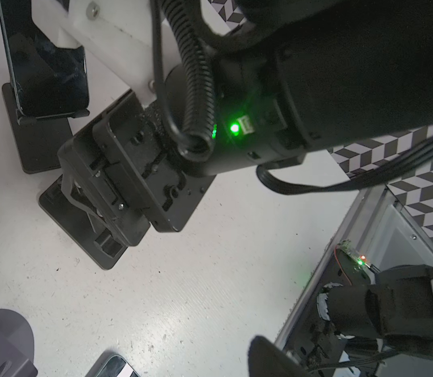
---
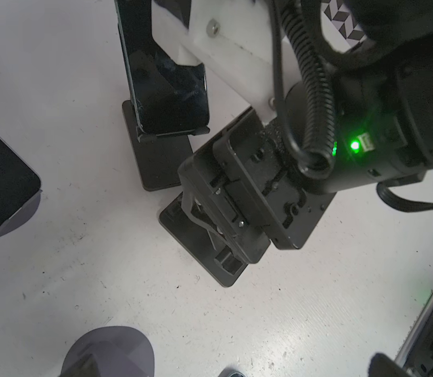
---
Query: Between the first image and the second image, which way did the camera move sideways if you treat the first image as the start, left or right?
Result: Left
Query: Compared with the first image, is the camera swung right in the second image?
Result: No
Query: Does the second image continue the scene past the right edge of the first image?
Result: No
